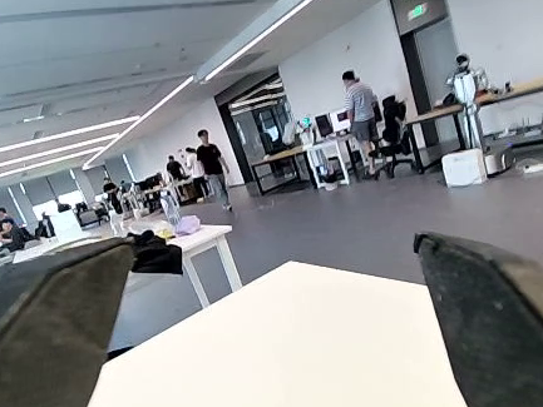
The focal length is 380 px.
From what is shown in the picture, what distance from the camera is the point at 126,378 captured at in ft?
2.078

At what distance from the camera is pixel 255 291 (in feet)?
2.517

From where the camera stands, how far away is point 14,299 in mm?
62

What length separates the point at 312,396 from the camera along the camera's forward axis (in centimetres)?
43.2

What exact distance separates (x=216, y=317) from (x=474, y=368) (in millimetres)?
696

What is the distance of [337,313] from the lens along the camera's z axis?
578 mm

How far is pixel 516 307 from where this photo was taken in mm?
62

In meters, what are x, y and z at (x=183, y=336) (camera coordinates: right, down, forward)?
(-0.161, 0.245, 0.705)

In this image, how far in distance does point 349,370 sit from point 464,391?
0.406 metres

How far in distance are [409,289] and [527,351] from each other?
1.771 feet

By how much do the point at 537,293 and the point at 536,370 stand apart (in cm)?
1.2

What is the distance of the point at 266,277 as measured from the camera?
813mm

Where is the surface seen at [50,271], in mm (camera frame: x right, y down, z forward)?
(-40, 12, 70)

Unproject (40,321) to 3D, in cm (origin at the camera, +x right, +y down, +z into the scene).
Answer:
(-3.7, 1.9, 6.3)

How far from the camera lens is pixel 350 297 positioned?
608 millimetres

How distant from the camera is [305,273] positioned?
754mm

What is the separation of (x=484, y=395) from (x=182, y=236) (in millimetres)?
1521

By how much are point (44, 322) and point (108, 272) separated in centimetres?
2.2
